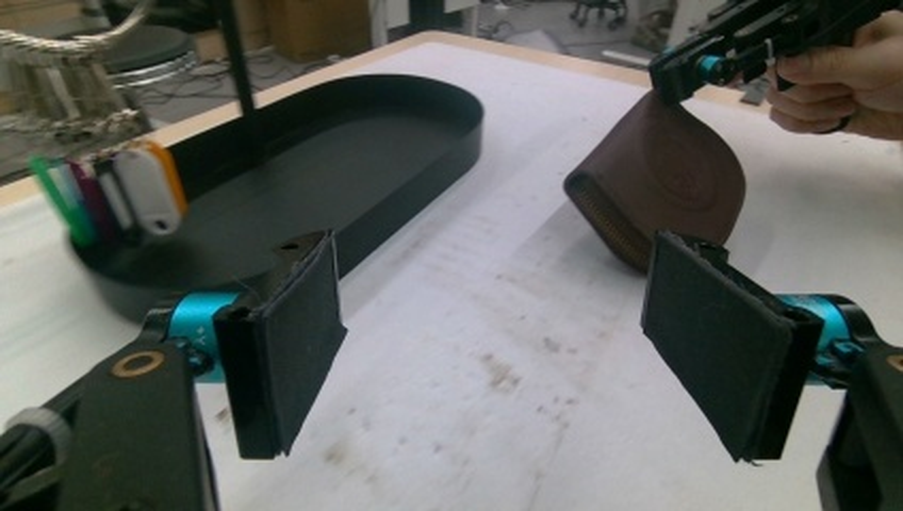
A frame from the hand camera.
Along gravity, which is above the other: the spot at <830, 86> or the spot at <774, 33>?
the spot at <774, 33>
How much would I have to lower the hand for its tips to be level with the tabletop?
9.5 centimetres
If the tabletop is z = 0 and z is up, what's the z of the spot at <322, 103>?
1.6 centimetres
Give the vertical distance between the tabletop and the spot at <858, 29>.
10.6 centimetres
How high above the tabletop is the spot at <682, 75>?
8.3 centimetres
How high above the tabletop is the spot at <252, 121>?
3.2 centimetres
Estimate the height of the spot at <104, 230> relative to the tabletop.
2.6 centimetres
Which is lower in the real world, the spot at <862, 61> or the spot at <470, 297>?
the spot at <470, 297>
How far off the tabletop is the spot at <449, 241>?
0.0 centimetres
